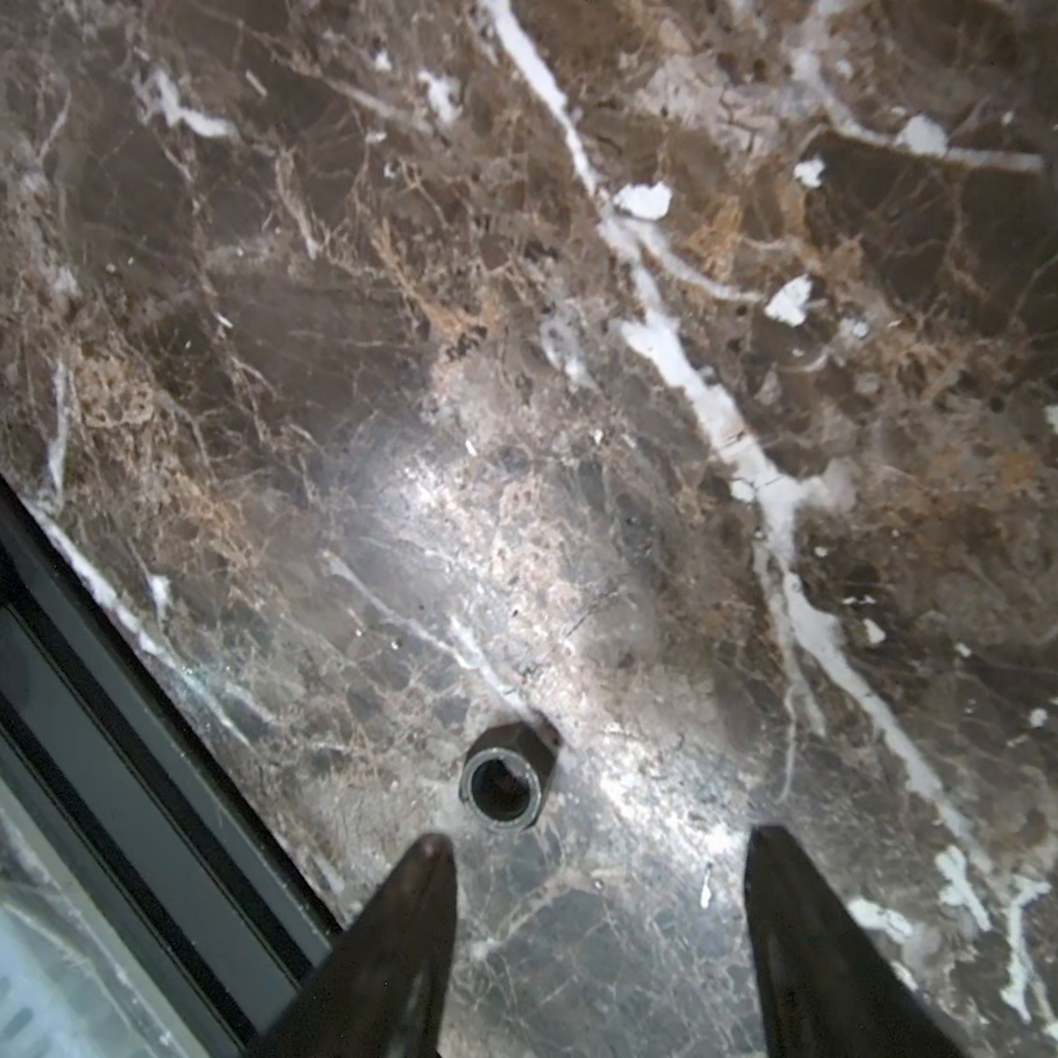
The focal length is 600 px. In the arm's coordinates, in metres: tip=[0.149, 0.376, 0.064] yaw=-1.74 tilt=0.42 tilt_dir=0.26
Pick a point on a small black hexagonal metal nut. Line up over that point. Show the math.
Small black hexagonal metal nut: pixel (511, 758)
Going straight down, the gripper lands at: (637, 723)
Error right in the picture ~ -0.028 m
Error up in the picture ~ -0.005 m
Picture right, in the arm's axes = (cos(yaw), sin(yaw)) = (cos(-1.74), sin(-1.74)) = (-0.168, -0.986)
Picture up, in the arm's axes = (-sin(yaw), cos(yaw)) = (0.986, -0.168)
Move = error right * picture right + error up * picture up = -0.028 * (-0.168, -0.986) + (-0.005) * (0.986, -0.168) = (0.000, 0.028) m
Goal = tip + move = (0.149, 0.376) + (0.000, 0.028) = (0.149, 0.404) m
Distance to move = sqrt(0.000**2 + 0.028**2) = 0.028 m
Lined up to begin with (within 0.02 m)? 0.028 >= 0.02, so no
